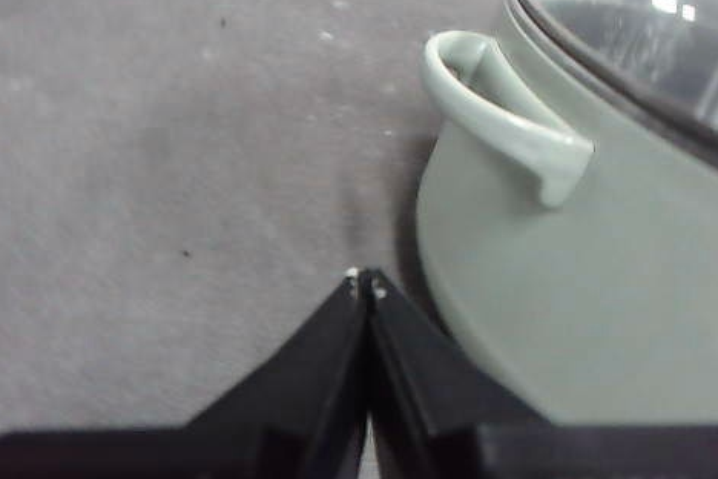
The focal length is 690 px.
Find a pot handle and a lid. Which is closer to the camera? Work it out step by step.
Pot handle: at (519, 128), depth ≈ 20.4 cm
Lid: at (666, 33), depth ≈ 35.2 cm
Comparison: 20.4 < 35.2
Answer: pot handle
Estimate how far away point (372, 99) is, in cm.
45.9
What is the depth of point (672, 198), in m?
0.194
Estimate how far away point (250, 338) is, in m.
0.272
